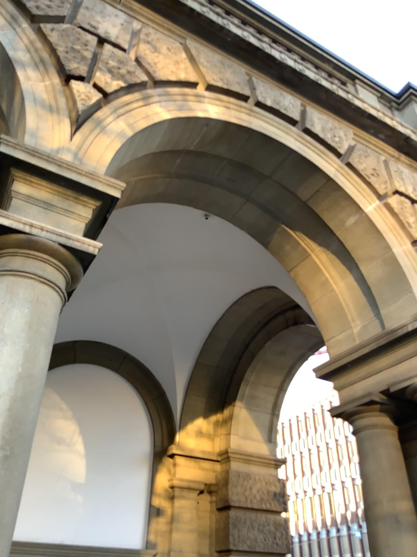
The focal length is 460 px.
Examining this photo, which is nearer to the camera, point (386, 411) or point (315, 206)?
point (386, 411)

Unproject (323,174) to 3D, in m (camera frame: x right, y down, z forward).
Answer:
(0.98, -0.84, 3.90)

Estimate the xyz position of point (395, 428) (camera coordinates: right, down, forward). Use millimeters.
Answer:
(1447, 1199, 3549)

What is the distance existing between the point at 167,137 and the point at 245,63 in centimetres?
121

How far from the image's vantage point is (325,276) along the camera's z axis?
4.32 meters

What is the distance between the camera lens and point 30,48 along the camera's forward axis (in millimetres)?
2785

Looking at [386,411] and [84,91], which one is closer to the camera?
[84,91]

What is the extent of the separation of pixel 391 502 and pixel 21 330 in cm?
292

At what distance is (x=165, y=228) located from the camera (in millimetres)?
4801

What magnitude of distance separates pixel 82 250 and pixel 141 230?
2723mm

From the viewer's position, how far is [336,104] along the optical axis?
14.2 ft

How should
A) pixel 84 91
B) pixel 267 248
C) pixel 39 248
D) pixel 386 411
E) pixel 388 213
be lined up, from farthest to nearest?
pixel 267 248 → pixel 388 213 → pixel 386 411 → pixel 84 91 → pixel 39 248

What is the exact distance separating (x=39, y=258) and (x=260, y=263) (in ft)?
10.2

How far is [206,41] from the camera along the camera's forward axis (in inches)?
151

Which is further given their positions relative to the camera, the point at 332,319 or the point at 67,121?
the point at 332,319

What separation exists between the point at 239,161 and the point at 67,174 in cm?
199

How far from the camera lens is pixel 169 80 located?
332cm

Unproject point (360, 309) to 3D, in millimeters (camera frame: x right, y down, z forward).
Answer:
(1351, 318, 4066)

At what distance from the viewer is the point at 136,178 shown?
3.59 meters

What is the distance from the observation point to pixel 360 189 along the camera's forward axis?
3973 millimetres

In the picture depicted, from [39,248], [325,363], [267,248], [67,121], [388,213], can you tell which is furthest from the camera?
[267,248]

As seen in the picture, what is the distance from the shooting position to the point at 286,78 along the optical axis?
410cm

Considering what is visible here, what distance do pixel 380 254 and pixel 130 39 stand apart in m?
2.55
